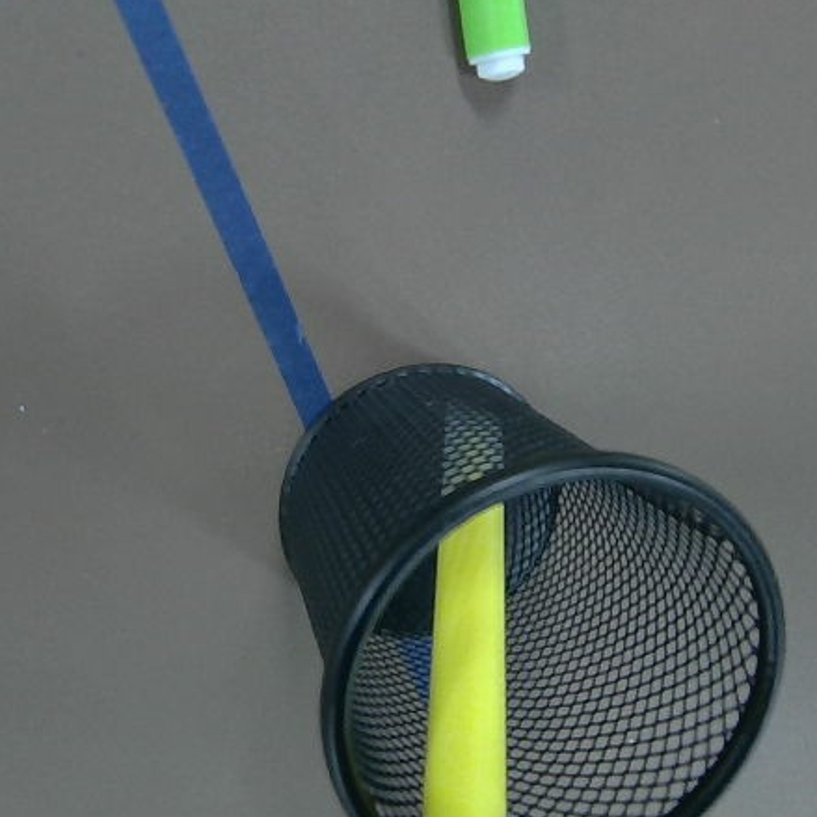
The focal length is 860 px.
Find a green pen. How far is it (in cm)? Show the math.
Position in the image: (490, 0)
Edges: (462, 22), (523, 14)
Apparent size = √((523 − 462)² + (22 − 14)²) = 62 px
Actual size ≈ 1.5 cm
Distance = focal length × actual size ÷ apparent size = 860 × 1.5 ÷ 62 = 20.8 cm
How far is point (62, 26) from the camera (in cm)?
19.8
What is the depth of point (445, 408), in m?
0.207
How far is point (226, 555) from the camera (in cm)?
24.0
